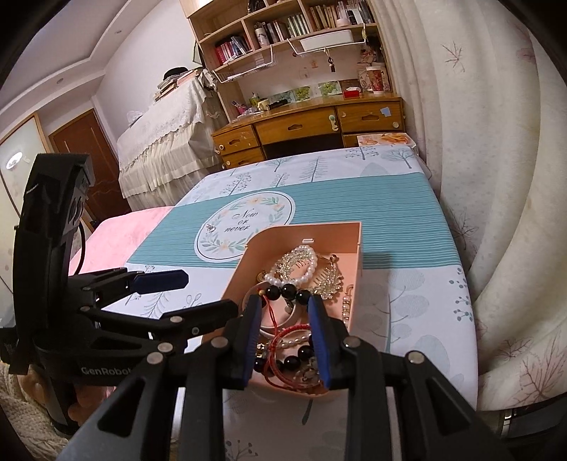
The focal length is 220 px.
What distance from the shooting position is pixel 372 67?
836 mm

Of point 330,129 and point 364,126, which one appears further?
point 330,129

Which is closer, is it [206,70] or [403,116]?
[403,116]

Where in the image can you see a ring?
[211,228]

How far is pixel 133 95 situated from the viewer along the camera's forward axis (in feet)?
5.348

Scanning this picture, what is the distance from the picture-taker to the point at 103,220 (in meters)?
2.438

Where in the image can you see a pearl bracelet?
(311, 266)

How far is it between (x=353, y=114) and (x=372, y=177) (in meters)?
0.778

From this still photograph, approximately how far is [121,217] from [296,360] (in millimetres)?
1705

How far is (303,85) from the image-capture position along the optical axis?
51.44 inches

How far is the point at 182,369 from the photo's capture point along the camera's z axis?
0.208ft

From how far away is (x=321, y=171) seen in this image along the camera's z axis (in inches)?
18.12

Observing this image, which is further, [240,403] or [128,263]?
[128,263]

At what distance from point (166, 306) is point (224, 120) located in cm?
158.4

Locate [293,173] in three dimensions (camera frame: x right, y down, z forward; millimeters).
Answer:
(21, -167, 494)

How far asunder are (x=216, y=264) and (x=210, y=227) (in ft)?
0.404

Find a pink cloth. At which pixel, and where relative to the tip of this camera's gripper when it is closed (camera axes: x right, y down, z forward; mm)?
(116, 227), offset (-1177, -157, 1048)

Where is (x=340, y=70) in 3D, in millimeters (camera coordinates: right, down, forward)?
(394, -1230, 1124)

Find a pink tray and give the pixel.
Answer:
(353,244)

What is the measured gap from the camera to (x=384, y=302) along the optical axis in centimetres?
19.8

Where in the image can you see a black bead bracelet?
(289,291)

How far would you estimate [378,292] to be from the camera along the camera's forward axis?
209 millimetres
